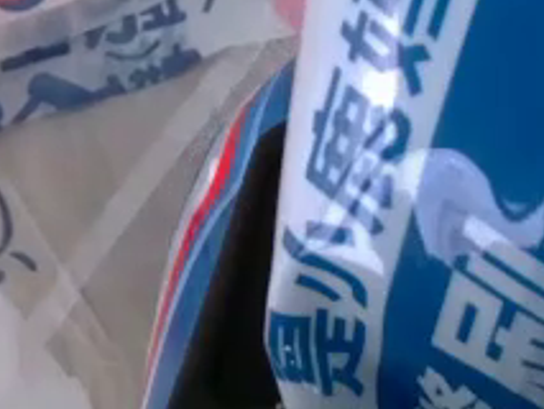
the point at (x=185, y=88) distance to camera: 24.4 cm
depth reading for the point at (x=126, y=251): 24.6 cm
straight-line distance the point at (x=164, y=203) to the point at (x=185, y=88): 3.4 cm
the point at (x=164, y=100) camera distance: 24.5 cm
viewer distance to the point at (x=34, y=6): 23.4 cm
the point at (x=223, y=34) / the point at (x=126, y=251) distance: 6.9 cm
